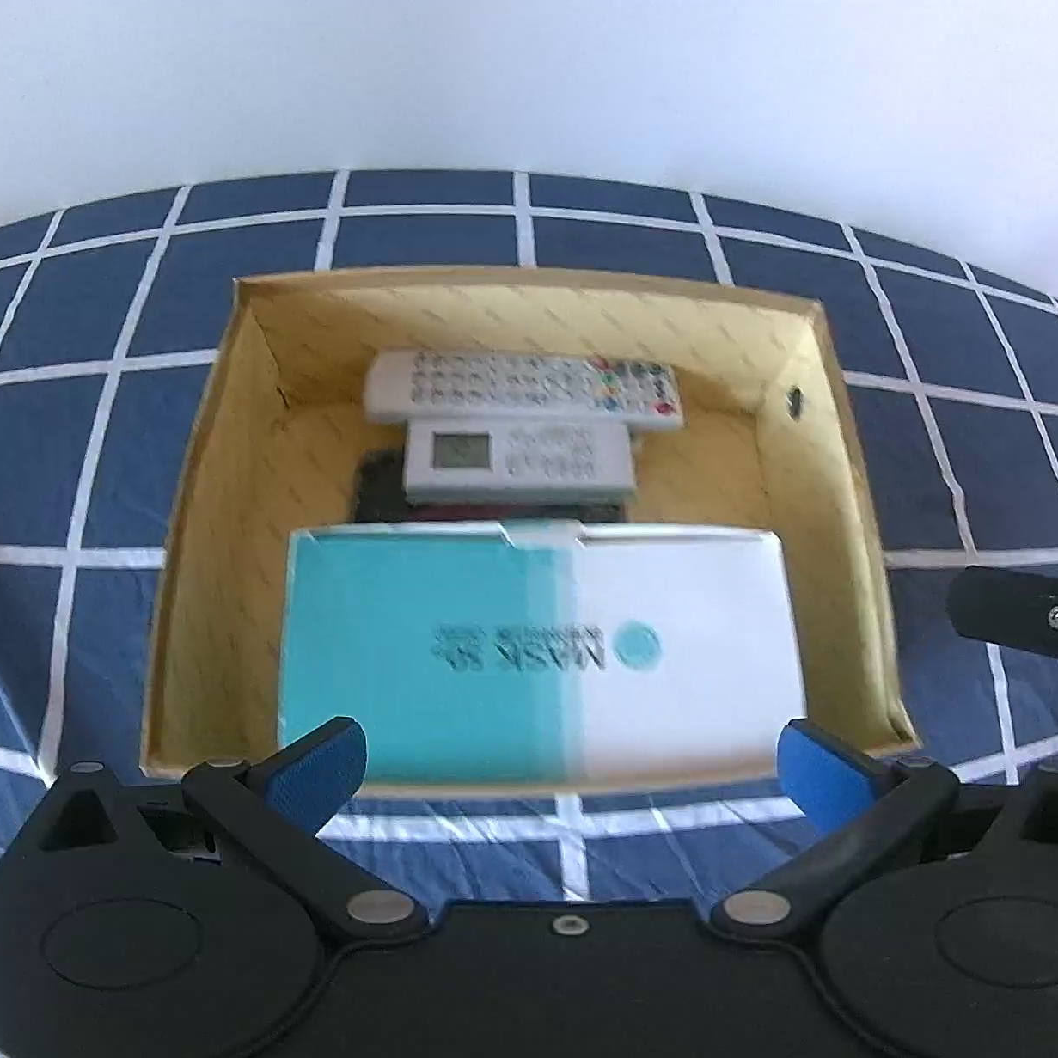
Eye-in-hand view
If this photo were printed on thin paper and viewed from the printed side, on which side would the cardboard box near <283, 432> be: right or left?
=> left
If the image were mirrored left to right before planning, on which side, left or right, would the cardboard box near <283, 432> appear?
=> right
